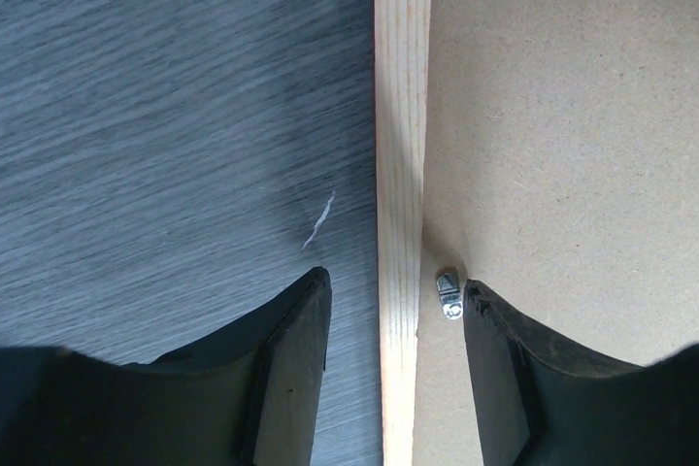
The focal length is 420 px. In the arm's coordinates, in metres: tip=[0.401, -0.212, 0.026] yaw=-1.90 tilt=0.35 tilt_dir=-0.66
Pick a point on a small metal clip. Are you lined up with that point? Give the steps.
Small metal clip: pixel (449, 293)
Spot straight below the gripper: (396, 285)
Error right in the image: about 0.020 m
Error up in the image: about -0.007 m
Image right, in the arm's axes = (cos(yaw), sin(yaw)) = (cos(-1.90), sin(-1.90)) = (-0.323, -0.946)
Image up, in the arm's axes = (-sin(yaw), cos(yaw)) = (0.946, -0.323)
Move = error right * image right + error up * image up = 0.020 * (-0.323, -0.946) + (-0.007) * (0.946, -0.323) = (-0.013, -0.017) m
Goal = tip + move = (0.401, -0.212) + (-0.013, -0.017) = (0.388, -0.229) m
Length of the move = sqrt((-0.013)^2 + (-0.017)^2) = 0.021 m
Lined up (within 0.02 m)? 0.021 >= 0.02, so no
